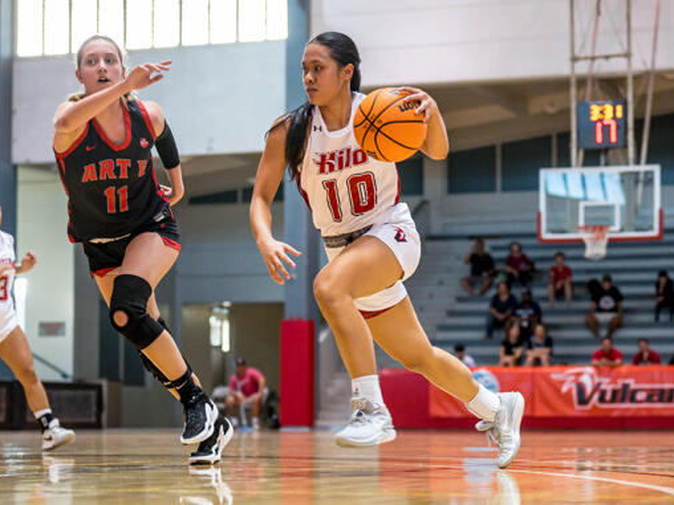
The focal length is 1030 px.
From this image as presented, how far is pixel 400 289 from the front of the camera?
4.30m

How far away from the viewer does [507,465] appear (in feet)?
14.2

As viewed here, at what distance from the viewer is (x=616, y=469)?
13.9ft

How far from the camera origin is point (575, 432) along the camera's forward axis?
12.9 meters

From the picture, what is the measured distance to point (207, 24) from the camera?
18069 millimetres

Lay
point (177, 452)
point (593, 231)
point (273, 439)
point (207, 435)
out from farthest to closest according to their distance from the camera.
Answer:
point (593, 231) > point (273, 439) > point (177, 452) > point (207, 435)

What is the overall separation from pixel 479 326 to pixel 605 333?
2.35 meters

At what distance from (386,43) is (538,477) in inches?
523

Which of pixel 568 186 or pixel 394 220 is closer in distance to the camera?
pixel 394 220

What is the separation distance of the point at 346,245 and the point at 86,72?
1.38 m

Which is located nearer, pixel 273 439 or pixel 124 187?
pixel 124 187

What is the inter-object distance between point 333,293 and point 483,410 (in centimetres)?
100

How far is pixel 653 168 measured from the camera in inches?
548

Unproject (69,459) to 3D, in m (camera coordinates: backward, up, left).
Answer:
(-5.13, -1.03, 1.33)

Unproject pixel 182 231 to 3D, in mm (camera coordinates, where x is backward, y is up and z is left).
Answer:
(-23736, 490, 3567)

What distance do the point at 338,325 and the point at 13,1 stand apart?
53.0 feet

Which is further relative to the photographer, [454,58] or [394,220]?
[454,58]

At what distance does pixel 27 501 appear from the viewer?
2.68 m

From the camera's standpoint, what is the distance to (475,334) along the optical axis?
18.9m

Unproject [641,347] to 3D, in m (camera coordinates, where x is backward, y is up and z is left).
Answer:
(-15.34, -1.42, -4.53)

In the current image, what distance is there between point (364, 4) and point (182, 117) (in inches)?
148

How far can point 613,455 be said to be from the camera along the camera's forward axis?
5.97 metres

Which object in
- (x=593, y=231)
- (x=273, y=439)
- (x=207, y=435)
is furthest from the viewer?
(x=593, y=231)
